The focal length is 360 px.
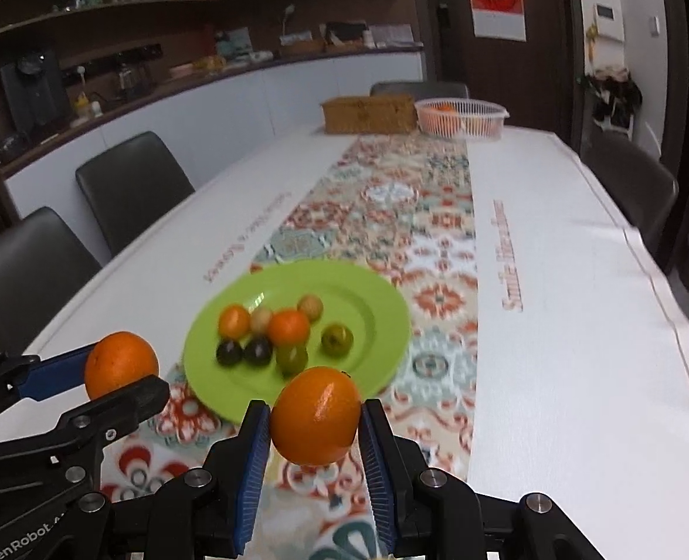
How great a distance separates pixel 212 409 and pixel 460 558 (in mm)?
255

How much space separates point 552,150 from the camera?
787 millimetres

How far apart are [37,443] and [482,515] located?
12.7 cm

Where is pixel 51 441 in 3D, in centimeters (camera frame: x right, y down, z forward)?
(-8.9, 4.8, 7.5)

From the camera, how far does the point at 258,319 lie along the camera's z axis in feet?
1.11

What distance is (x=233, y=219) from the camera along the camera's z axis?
0.60m

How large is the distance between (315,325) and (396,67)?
176.3 cm

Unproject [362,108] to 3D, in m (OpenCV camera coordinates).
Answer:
(0.057, -0.478, 0.926)

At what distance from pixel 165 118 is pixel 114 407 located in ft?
4.62

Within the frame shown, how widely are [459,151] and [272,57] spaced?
65.83 inches

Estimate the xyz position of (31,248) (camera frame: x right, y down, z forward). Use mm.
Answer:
(-767, -100, 644)

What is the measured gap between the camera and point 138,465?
0.24 m

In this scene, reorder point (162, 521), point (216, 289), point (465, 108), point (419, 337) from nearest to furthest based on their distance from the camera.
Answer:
point (162, 521), point (419, 337), point (216, 289), point (465, 108)

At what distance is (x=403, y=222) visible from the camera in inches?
20.32

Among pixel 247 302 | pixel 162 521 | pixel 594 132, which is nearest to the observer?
pixel 162 521

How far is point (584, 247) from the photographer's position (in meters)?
0.43

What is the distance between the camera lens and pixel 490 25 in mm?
1675

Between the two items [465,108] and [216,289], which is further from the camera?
[465,108]

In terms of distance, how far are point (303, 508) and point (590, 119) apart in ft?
7.59

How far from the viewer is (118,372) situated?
0.13m

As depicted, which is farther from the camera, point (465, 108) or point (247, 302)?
point (465, 108)

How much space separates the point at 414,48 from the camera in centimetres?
161.2
